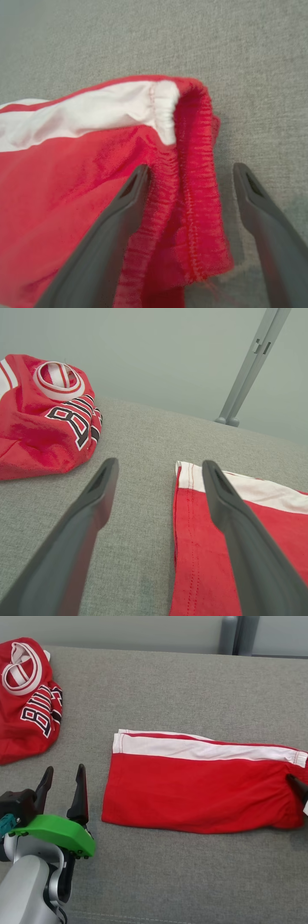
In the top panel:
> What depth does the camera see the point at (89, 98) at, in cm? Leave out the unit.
12.7
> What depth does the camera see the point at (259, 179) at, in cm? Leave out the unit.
9.5
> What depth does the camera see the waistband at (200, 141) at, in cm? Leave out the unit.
9.7
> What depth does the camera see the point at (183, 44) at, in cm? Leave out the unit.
13.5
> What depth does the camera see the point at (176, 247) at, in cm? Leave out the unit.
9.9
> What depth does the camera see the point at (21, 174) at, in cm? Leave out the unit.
16.8
